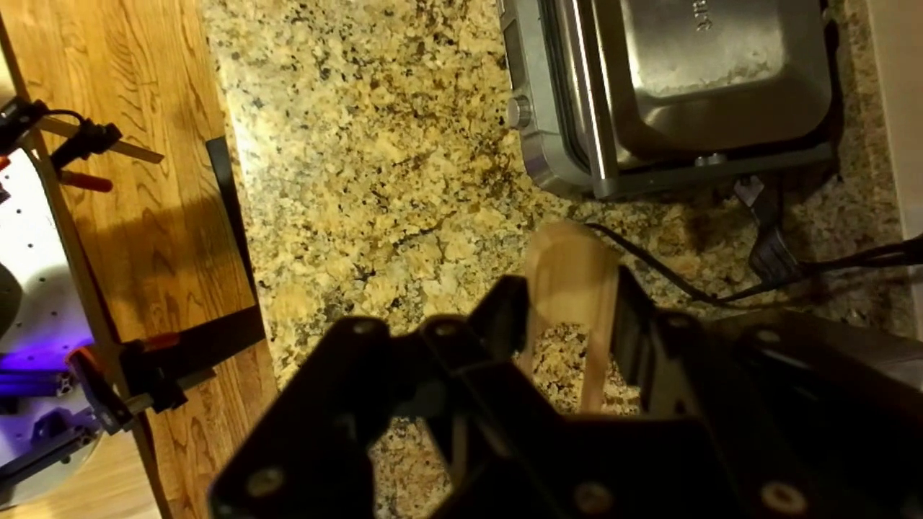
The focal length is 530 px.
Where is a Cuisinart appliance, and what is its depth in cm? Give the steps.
Pixel: (671, 98)
Opposite edges: (510, 99), (831, 99)
Size in the image = 831 - 510 = 321 px
Real size ~ 28.5 cm
Distance from the camera = focal length * real size / size in the image = 530 * 28.5 / 321 = 47.1 cm
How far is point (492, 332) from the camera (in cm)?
12.8
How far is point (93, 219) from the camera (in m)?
1.519
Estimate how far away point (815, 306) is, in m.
0.595
